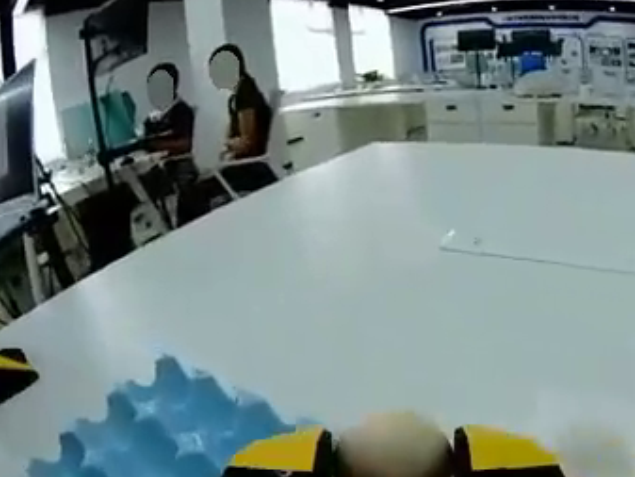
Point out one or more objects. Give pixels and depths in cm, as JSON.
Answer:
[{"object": "blue moulded egg tray", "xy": [142, 453], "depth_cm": 19.4}, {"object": "pale round egg", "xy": [392, 466], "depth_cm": 9.3}]

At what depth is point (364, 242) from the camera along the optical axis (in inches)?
19.39

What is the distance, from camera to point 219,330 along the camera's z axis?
35.8 cm

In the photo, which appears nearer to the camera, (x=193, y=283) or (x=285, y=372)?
(x=285, y=372)

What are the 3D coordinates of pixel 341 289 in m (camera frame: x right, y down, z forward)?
(0.024, 0.050, 0.393)

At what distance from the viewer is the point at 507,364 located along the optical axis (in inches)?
9.62

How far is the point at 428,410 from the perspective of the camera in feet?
0.739

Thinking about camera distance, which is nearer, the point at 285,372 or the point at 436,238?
the point at 285,372

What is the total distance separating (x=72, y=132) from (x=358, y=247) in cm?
381.8

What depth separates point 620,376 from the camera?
198 mm

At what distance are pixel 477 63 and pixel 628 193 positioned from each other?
5659 millimetres

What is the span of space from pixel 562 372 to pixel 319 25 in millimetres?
6860

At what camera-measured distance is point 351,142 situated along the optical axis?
132.22 inches

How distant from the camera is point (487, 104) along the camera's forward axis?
2374 millimetres

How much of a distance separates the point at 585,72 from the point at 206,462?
346.6cm

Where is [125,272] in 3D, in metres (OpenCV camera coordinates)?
(-0.287, 0.048, 0.540)

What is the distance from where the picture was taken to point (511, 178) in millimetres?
654

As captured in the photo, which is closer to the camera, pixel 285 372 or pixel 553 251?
pixel 285 372
